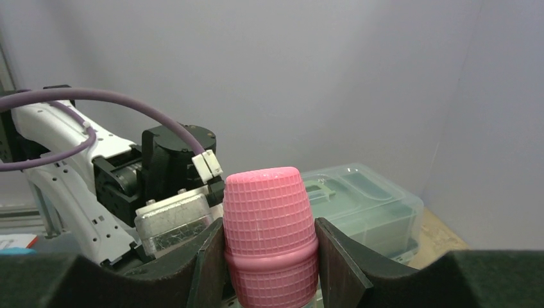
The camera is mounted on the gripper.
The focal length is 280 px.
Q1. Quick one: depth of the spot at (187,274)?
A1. 7.4 cm

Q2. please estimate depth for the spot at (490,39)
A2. 64.0 cm

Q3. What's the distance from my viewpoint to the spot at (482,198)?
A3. 67.6 cm

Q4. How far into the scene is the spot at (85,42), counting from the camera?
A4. 56.8 cm

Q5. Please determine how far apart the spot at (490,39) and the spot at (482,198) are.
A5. 37.8 cm

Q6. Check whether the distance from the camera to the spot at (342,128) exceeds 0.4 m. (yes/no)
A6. Yes

